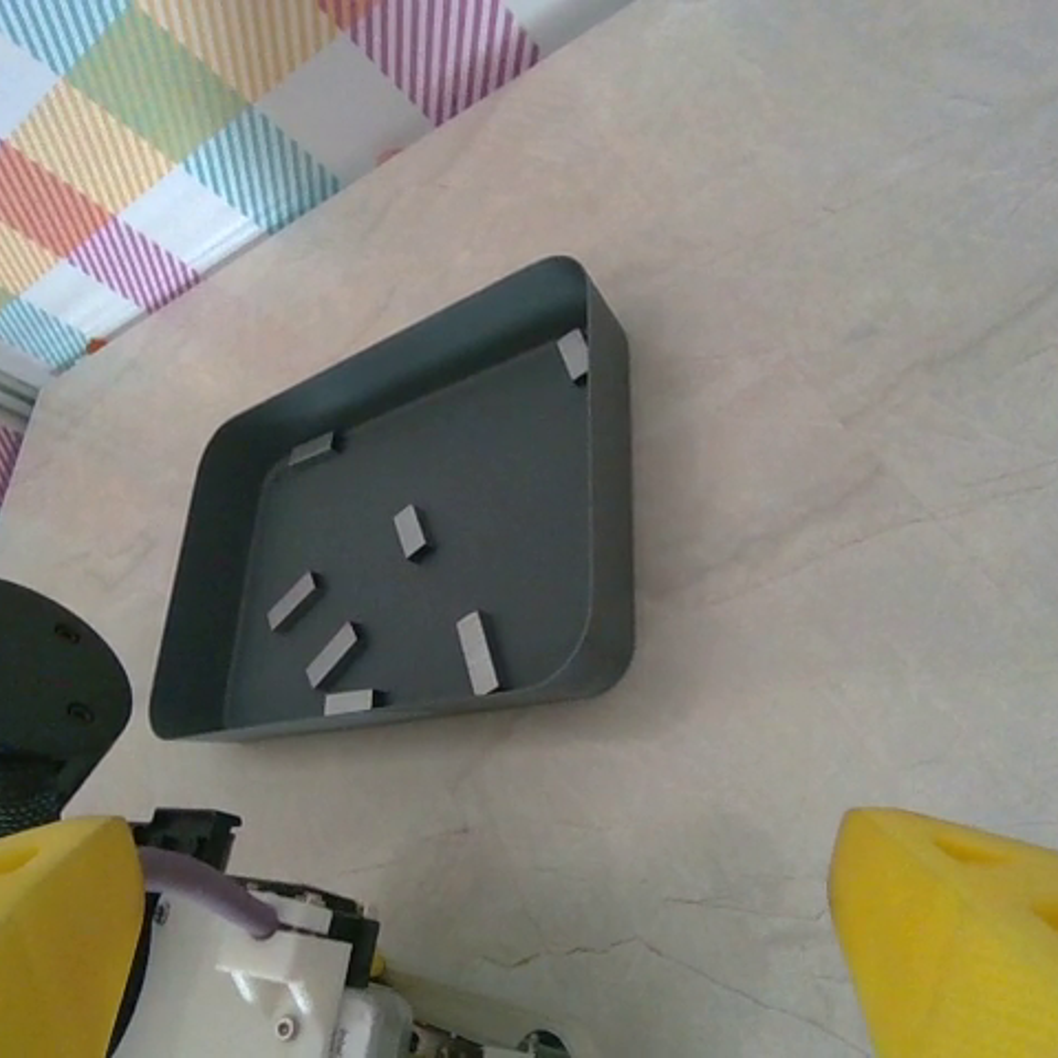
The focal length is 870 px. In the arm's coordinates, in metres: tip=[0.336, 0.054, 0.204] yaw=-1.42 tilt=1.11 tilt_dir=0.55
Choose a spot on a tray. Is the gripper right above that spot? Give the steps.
Tray: pixel (594, 508)
Spot straight below the gripper: (936, 948)
Gap right in the image ≈ -0.070 m
Gap up in the image ≈ 0.144 m
Image right, in the arm's axes = (cos(yaw), sin(yaw)) = (cos(-1.42), sin(-1.42)) = (0.150, -0.989)
Image up, in the arm's axes = (-sin(yaw), cos(yaw)) = (0.989, 0.150)
Move = gap right × image right + gap up × image up = -0.070 × (0.150, -0.989) + 0.144 × (0.989, 0.150) = (0.132, 0.091) m
Goal = tip + move = (0.336, 0.054) + (0.132, 0.091) = (0.468, 0.145) m
Distance to move = √(0.132² + 0.091²) = 0.160 m
Lined up (within 0.02 m)? 0.160 ≥ 0.02, so no
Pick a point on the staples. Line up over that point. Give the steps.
Staples: pixel (413, 530)
Spot straight below the gripper: (936, 948)
Gap right in the image ≈ -0.180 m
Gap up in the image ≈ 0.186 m
Image right, in the arm's axes = (cos(yaw), sin(yaw)) = (cos(-1.42), sin(-1.42)) = (0.150, -0.989)
Image up, in the arm's axes = (-sin(yaw), cos(yaw)) = (0.989, 0.150)
Move = gap right × image right + gap up × image up = -0.180 × (0.150, -0.989) + 0.186 × (0.989, 0.150) = (0.157, 0.206) m
Goal = tip + move = (0.336, 0.054) + (0.157, 0.206) = (0.493, 0.260) m
Distance to move = √(0.157² + 0.206²) = 0.259 m
Already lined up (within 0.02 m)? 0.259 ≥ 0.02, so no
